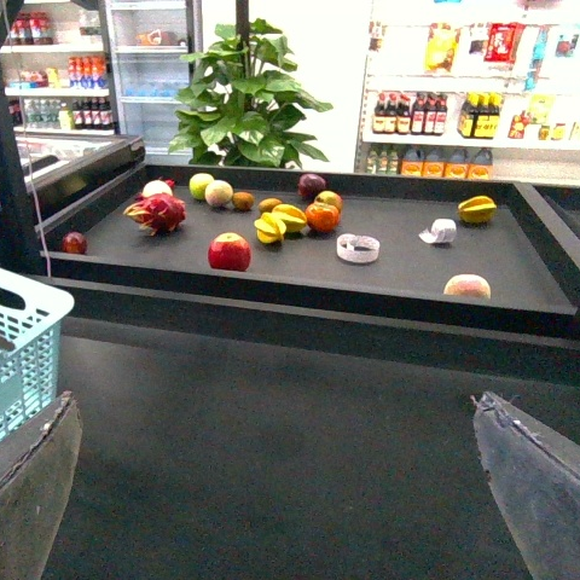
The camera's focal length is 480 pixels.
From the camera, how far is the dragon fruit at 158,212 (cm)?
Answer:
126.3 cm
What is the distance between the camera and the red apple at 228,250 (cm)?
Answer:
107.3 cm
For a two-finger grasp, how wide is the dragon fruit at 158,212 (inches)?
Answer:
4.5 in
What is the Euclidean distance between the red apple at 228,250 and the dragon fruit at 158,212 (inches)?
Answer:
11.4 in
